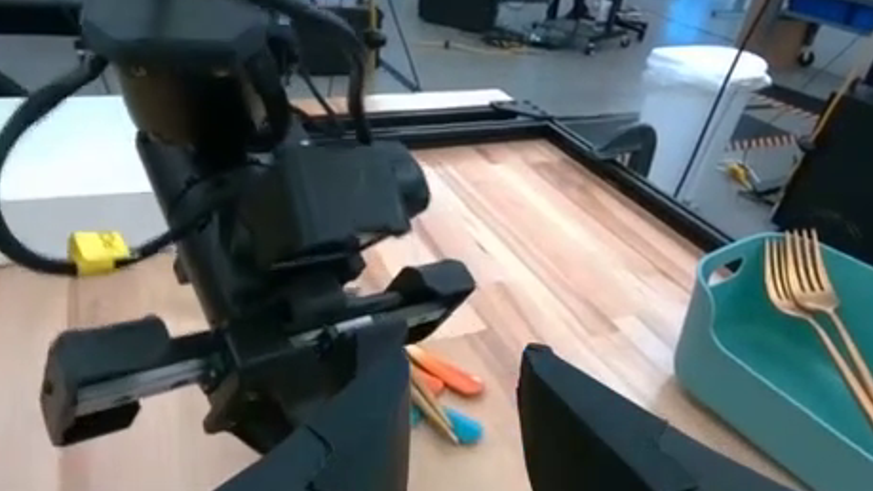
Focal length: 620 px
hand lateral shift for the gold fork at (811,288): 26 centimeters right.
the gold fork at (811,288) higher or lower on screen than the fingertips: Higher.
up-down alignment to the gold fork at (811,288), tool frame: 11 centimeters down.
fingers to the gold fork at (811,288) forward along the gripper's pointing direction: 29 centimeters.
